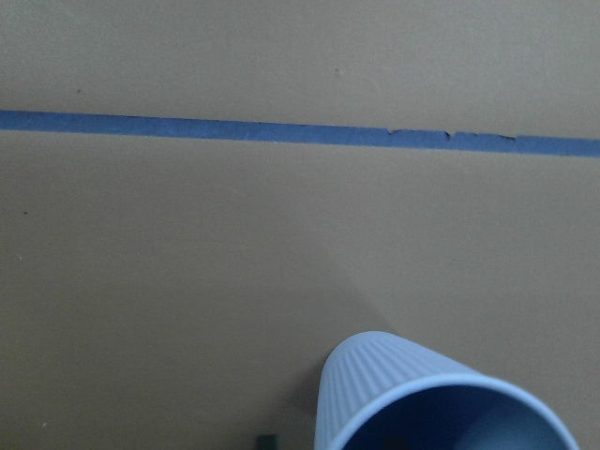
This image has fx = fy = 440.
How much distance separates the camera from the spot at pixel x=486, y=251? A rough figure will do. about 23 cm
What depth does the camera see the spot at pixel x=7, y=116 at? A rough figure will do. about 22 cm
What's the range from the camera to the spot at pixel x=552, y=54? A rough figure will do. about 23 cm
